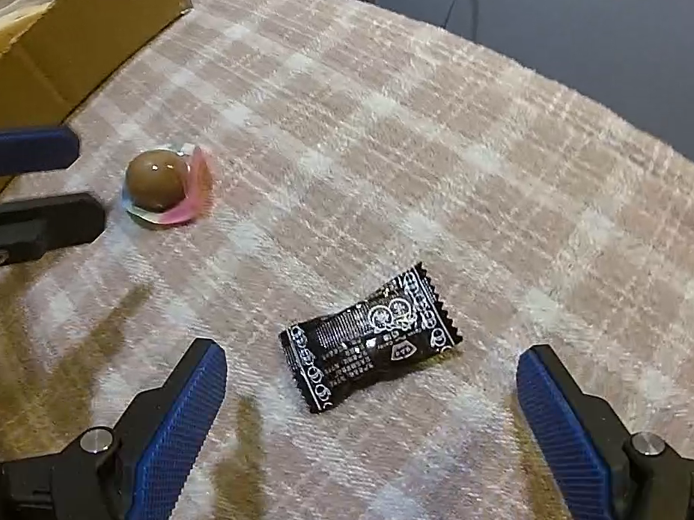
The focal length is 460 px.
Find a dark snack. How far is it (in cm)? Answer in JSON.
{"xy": [399, 328], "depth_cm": 13.5}
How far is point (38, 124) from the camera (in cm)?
19.8
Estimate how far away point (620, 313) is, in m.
0.14
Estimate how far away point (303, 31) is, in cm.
21.6
